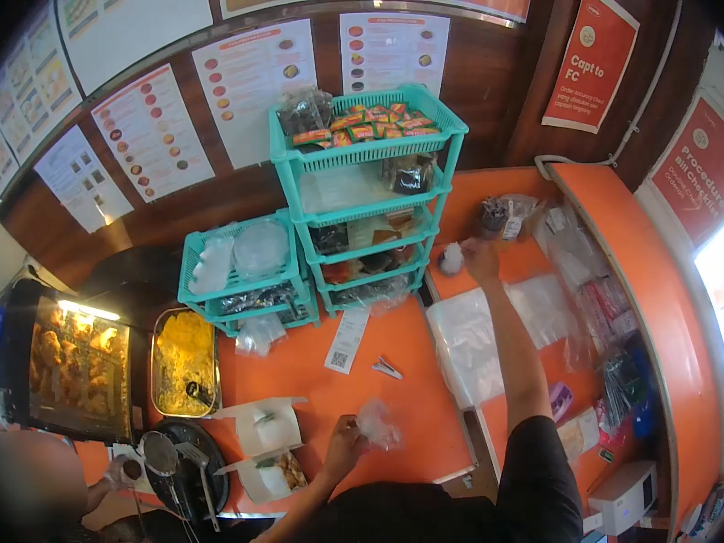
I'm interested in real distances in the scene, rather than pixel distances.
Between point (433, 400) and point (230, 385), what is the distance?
0.62 m

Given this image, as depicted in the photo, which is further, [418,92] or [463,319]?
[463,319]

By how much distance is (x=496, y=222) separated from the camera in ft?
2.24

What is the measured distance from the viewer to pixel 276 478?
0.59 meters

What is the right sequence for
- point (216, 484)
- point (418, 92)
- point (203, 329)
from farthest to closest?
1. point (203, 329)
2. point (216, 484)
3. point (418, 92)

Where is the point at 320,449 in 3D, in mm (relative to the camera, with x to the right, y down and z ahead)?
(-120, 496, 656)

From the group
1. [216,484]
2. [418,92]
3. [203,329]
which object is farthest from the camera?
[203,329]

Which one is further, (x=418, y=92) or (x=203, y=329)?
(x=203, y=329)

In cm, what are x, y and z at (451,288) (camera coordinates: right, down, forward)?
(26.7, 4.9, 80.3)

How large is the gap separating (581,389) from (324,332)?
848 mm

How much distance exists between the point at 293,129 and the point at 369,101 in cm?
15.9

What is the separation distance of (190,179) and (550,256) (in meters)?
1.14

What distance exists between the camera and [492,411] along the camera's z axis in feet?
2.01

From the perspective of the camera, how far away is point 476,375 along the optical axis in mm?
672

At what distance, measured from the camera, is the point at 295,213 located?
45.4cm

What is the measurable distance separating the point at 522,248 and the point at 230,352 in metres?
1.08

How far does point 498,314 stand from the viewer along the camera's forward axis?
49.6 centimetres

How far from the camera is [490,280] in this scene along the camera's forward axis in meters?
0.54

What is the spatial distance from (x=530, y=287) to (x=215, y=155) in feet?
3.06

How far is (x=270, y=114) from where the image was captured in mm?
420

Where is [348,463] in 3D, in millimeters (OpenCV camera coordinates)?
(-30, 390, 468)

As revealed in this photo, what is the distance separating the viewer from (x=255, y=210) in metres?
0.67
